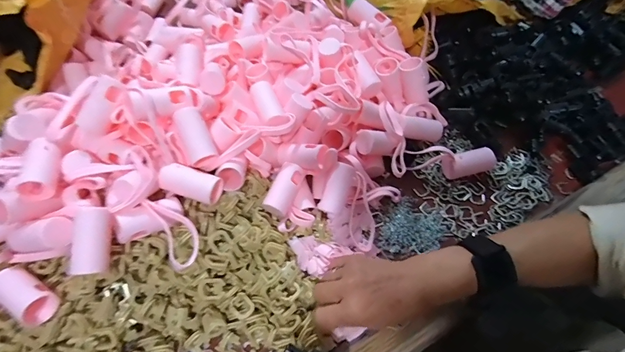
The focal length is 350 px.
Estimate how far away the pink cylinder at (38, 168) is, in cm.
35.6
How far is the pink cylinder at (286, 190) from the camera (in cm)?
42.0
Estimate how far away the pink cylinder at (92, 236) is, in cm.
32.9
